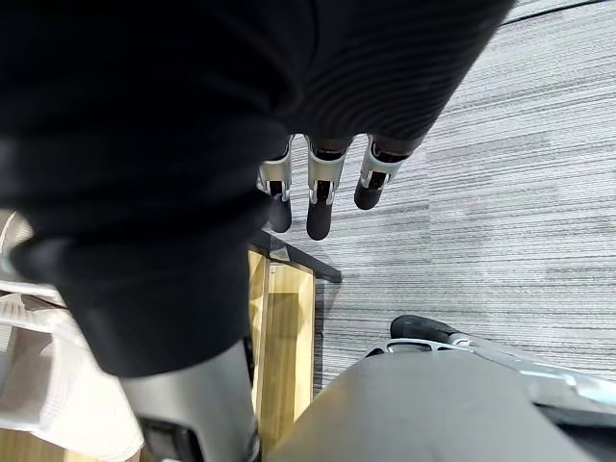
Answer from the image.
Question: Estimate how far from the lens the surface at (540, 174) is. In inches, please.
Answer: 19.1 inches.

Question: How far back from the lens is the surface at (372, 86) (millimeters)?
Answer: 64 millimeters.

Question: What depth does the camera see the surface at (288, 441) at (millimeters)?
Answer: 81 millimeters.

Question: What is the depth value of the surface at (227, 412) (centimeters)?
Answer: 6.0 centimeters.

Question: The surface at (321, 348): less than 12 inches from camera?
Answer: No.

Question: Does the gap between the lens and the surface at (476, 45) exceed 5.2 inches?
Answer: No.

